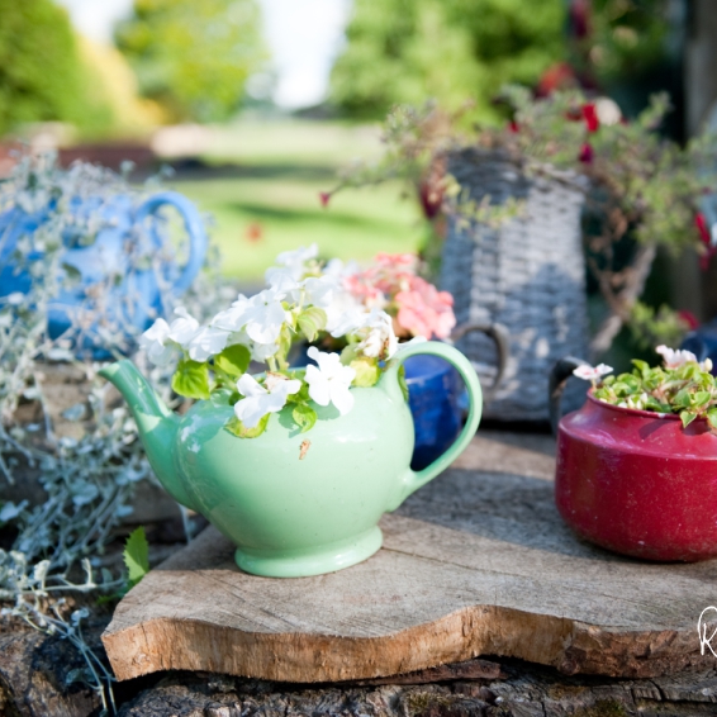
Give your best guess for how wide the wicker basket planter at (518,278) is. Answer in mm.
138 millimetres
What does the white flower cluster at (275,336) measure lengthwise in mm?
159 millimetres
What is the distance between the camera and the white flower cluster at (275,336) in mm?
745 millimetres
real length of the wicker basket planter at (518,278) in mm?
252 millimetres
the depth at the green teapot planter at (294,468) in mm?
743 millimetres
Estimate depth: the red teapot planter at (674,476). Answer in mm.
752 millimetres
